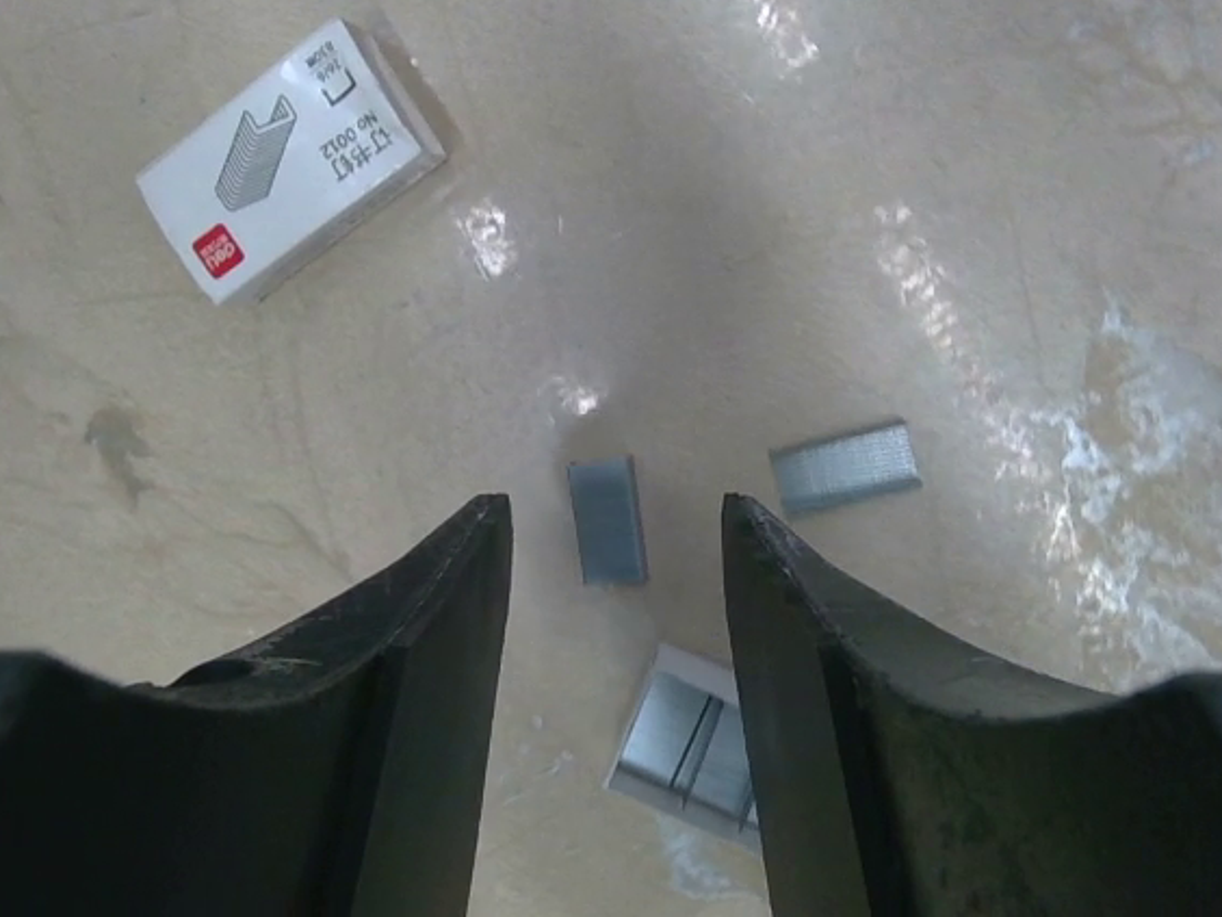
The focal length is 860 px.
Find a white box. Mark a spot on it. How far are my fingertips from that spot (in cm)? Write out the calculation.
Where the fingertips would meet: pixel (613, 512), depth: about 14.9 cm
White box: pixel (323, 141), depth: about 16.0 cm
Ahead = object depth - fingertip depth = 16.0 - 14.9 = 1.1 cm
Right of the fingertips: about -5.5 cm
Down from the fingertips: about -6.8 cm
Straight-line distance = sqrt(ahead^2 + right^2 + down^2) = sqrt(1.1^2 + (-5.5)^2 + (-6.8)^2) = 8.8 cm
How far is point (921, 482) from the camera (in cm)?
16.6
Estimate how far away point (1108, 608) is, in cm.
16.3
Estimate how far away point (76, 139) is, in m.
0.19
